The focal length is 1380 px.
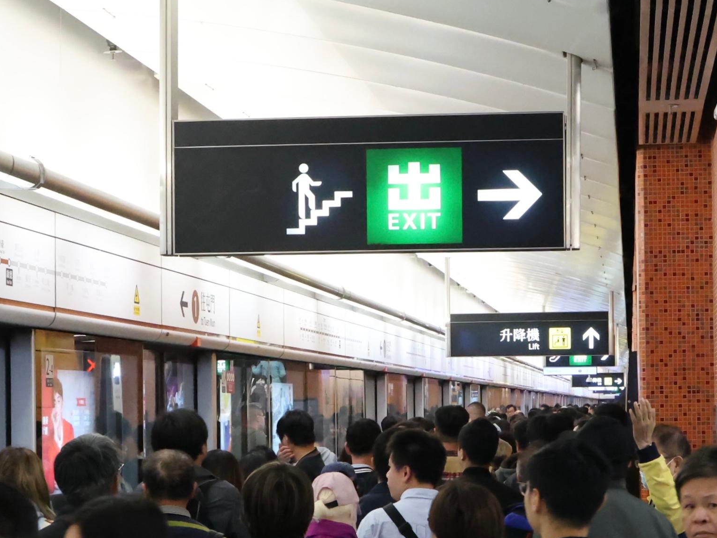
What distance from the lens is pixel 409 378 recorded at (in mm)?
22119

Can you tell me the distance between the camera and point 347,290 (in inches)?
613

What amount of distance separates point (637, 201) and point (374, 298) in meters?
7.58

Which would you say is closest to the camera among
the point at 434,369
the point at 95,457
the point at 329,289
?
the point at 95,457

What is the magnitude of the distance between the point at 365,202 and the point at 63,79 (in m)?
2.37

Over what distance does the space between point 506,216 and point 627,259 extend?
11.3 metres

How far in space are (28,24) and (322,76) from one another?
2.31 meters

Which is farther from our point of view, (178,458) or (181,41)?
(181,41)

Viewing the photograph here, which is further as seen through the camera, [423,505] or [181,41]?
[181,41]

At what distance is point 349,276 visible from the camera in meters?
16.0

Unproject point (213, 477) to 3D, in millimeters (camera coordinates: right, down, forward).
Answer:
(-623, 893, 5902)

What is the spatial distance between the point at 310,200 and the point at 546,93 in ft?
9.56

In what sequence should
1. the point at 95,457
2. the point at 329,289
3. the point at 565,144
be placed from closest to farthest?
the point at 95,457 < the point at 565,144 < the point at 329,289

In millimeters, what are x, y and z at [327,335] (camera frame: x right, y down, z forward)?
(-321, 710, 14688)

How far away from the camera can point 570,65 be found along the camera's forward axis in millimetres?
7624

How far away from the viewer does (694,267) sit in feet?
32.2

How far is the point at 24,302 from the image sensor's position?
7.01 m

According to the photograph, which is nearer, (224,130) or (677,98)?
(224,130)

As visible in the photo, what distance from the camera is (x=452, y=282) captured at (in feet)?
78.5

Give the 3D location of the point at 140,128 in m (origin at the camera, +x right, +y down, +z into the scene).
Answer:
(-1.44, -0.92, 9.35)

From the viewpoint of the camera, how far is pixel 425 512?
4898mm

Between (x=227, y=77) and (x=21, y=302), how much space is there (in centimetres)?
293

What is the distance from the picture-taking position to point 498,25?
23.9 ft
